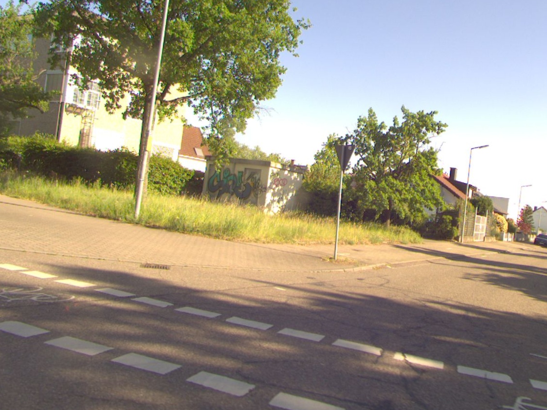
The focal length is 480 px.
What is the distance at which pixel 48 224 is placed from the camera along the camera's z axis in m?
12.8

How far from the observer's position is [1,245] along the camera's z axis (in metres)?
9.67

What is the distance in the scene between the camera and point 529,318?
7.89 m

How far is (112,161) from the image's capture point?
2515cm

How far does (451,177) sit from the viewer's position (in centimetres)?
5962

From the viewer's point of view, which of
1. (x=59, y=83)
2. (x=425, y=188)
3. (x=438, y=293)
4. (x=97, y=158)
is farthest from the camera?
(x=59, y=83)

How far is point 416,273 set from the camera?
12714mm

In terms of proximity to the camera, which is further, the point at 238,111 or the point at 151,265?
the point at 238,111

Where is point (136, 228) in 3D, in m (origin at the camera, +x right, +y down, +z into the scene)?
(-3.69, 0.62, 14.00)

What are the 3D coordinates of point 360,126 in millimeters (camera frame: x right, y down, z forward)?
(4714, -4094, 25378)

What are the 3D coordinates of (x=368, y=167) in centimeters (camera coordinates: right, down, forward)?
(508, -196, 2526)

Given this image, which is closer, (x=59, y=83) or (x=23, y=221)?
(x=23, y=221)

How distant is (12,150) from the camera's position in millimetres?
27717

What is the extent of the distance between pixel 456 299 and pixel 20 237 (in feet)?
28.9

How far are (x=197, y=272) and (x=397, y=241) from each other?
15373mm

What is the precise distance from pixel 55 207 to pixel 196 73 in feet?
21.9

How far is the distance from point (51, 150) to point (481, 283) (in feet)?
80.8

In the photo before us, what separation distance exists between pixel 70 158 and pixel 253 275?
68.2ft

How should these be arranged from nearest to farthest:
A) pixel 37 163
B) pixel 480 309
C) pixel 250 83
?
pixel 480 309, pixel 250 83, pixel 37 163

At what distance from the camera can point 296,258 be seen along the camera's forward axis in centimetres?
1225

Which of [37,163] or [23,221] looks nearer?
[23,221]

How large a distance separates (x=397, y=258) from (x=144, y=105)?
1097cm

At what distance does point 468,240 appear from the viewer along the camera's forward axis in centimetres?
3460
